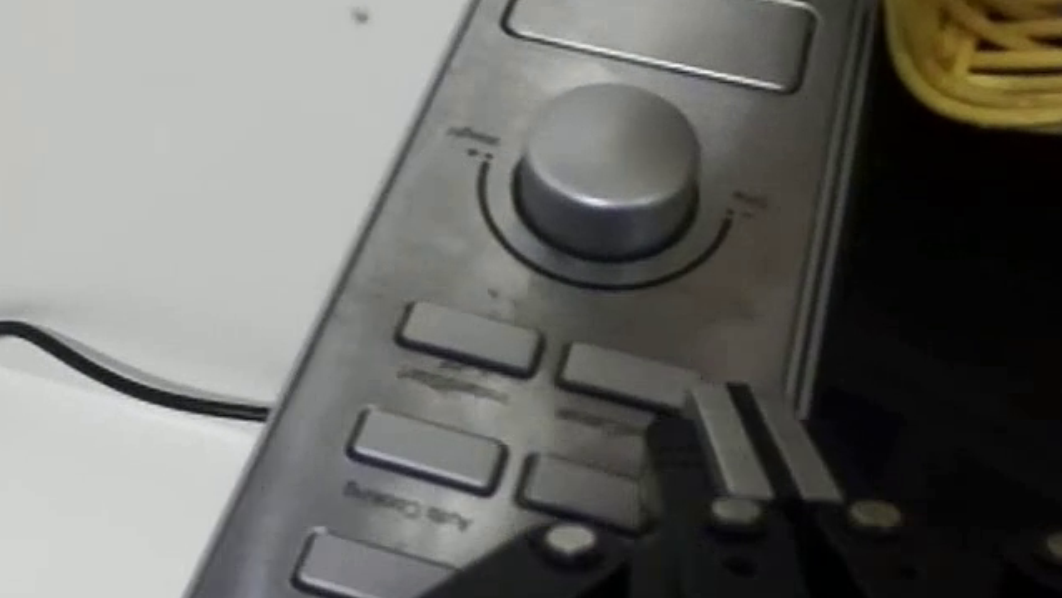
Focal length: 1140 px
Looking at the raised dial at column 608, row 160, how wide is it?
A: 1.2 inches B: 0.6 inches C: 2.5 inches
A
